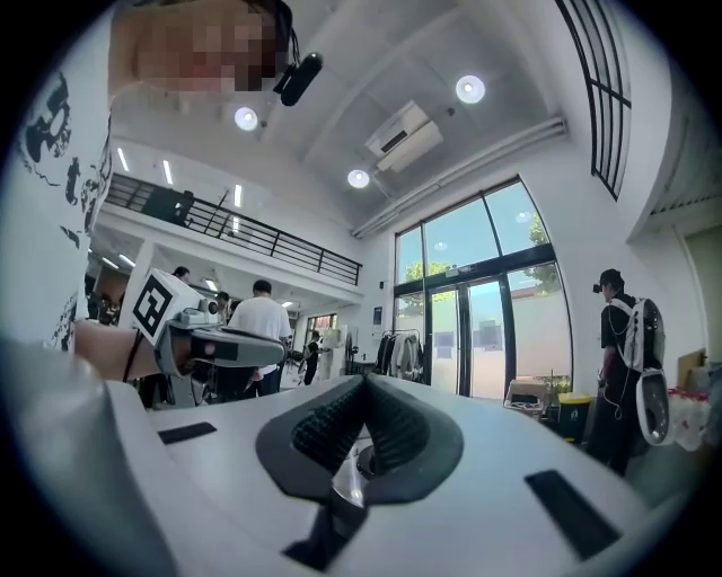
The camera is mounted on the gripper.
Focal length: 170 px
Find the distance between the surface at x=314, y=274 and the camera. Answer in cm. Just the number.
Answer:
500.0
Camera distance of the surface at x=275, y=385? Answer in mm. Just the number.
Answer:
1747
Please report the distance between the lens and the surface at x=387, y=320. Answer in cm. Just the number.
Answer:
488.2
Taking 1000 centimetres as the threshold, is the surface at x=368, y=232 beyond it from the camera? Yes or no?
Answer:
No.
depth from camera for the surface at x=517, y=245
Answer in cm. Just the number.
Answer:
275.9
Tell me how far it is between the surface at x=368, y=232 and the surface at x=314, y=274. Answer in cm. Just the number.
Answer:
277.3
